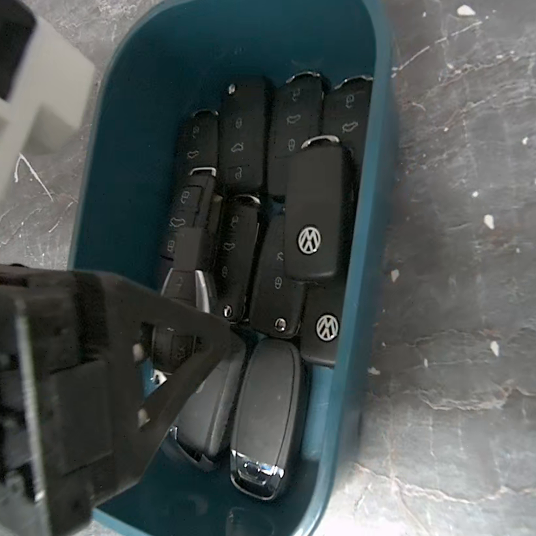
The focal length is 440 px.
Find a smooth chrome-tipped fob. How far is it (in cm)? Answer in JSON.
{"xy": [267, 419], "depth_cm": 23.3}
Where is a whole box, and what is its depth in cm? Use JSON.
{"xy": [234, 21], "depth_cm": 22.5}
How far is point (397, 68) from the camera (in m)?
0.239
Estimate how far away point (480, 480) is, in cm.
20.2
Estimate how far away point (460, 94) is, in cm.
22.3
